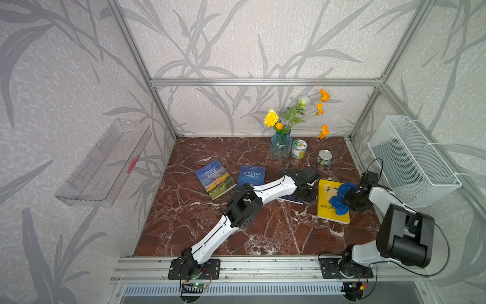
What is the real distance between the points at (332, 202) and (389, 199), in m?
0.392
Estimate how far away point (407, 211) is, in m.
0.485
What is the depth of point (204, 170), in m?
1.053
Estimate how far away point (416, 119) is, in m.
0.779
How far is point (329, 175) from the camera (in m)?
1.047
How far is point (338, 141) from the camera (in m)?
1.218
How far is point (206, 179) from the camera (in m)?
1.010
